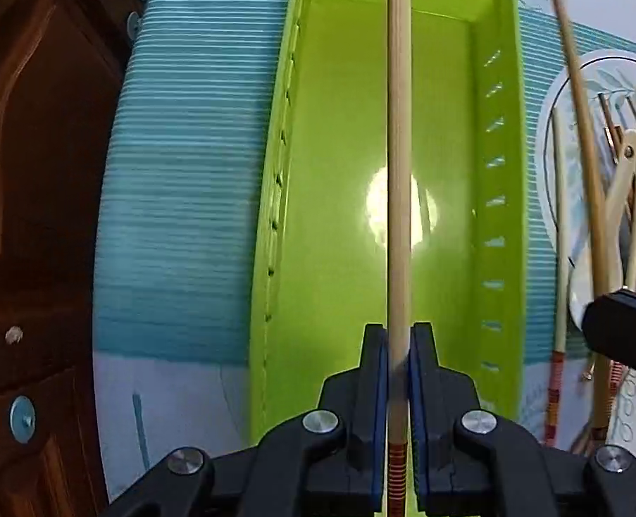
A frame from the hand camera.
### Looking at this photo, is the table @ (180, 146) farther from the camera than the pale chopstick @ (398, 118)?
yes

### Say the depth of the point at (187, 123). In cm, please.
approximately 21.9 centimeters

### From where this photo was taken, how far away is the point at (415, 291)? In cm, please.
approximately 21.6 centimeters

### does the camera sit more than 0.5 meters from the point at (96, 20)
no

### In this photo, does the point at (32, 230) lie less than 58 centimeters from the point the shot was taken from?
yes

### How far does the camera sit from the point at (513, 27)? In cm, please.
approximately 18.0 centimeters

